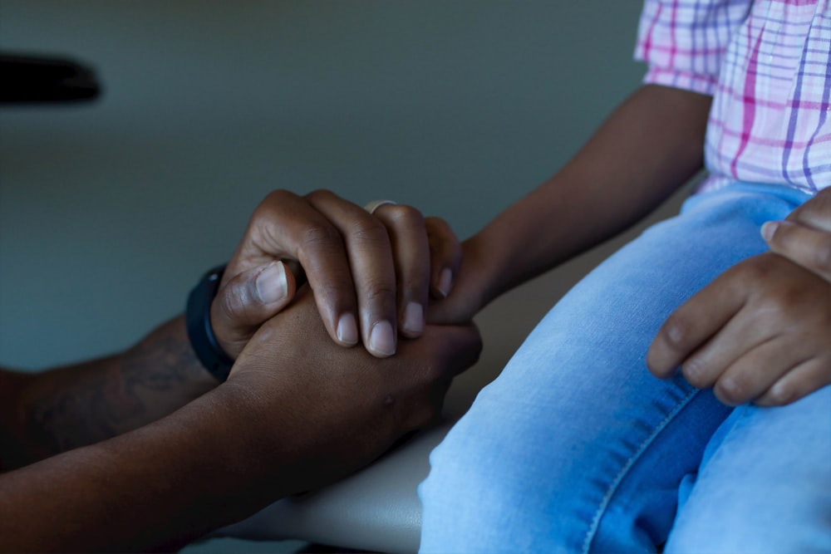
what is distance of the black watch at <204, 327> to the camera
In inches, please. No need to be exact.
25in or so.
